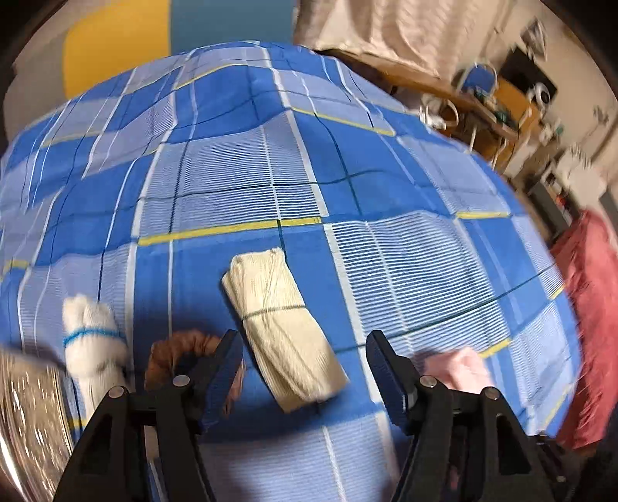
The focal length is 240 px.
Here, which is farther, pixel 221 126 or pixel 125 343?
pixel 221 126

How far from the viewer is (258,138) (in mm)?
249

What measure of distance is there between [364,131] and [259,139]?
5.37 inches

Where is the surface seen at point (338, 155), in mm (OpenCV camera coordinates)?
(36, -119, 224)

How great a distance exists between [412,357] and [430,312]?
0.04 m

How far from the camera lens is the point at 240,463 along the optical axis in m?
0.11

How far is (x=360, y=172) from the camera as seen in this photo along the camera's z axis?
220 mm

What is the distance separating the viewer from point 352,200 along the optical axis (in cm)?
22.0

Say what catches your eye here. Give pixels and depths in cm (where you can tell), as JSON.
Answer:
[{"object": "white tied sock", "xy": [92, 343]}, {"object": "brown scrunchie", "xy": [181, 353], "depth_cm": 12.5}, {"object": "glittery gold tissue box", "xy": [27, 416]}, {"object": "red cover", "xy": [587, 309]}, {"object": "cream rolled cloth", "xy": [281, 328], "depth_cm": 13.6}]

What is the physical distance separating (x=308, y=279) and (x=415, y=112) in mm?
812

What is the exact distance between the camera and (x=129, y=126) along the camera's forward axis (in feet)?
0.91

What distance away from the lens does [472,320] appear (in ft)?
0.59

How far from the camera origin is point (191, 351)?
0.13 meters

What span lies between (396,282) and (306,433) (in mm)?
135

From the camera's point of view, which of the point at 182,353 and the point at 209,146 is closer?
the point at 182,353

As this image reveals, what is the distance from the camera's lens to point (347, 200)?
0.721 ft

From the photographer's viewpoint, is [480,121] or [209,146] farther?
[480,121]

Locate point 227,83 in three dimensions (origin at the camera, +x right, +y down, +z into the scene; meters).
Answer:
(-0.112, -0.275, 0.259)
